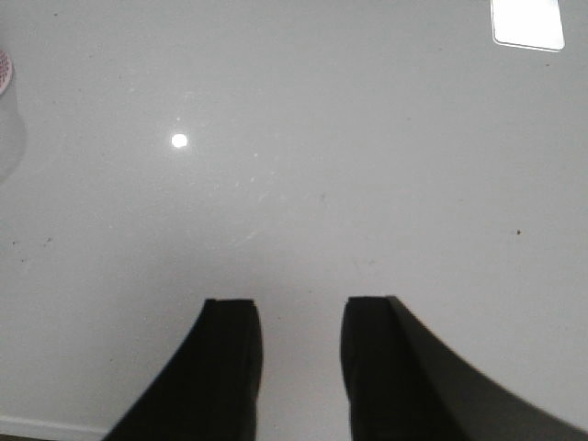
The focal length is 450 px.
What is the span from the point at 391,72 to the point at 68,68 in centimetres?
27.8

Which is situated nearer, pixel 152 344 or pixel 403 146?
pixel 152 344

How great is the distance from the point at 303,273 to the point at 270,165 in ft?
0.299

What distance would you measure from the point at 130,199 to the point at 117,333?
0.098 metres

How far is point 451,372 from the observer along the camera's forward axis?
76mm

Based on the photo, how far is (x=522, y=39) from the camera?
0.426 meters

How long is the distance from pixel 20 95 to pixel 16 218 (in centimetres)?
11.1

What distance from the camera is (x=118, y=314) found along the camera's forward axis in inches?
12.12

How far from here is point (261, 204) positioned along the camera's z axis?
34.5 cm

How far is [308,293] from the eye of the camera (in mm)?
320

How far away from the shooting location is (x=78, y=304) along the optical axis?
309mm

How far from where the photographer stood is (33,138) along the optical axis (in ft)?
1.174

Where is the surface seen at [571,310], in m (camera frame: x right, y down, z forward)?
(0.199, 0.071, 0.325)

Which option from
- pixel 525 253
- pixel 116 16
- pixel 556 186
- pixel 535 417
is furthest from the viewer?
pixel 116 16

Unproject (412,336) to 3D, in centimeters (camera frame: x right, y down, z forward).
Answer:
(2.3, 2.4, 8.7)

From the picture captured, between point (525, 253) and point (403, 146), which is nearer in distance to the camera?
point (525, 253)

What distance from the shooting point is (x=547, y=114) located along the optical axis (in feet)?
1.287

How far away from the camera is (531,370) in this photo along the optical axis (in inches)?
12.09

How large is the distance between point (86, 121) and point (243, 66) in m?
0.138

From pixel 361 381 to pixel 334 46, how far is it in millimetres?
374

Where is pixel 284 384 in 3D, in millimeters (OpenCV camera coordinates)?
(-4, 114, 296)

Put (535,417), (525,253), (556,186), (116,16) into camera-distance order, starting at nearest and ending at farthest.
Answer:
(535,417)
(525,253)
(556,186)
(116,16)

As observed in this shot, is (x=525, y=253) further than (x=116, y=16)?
No
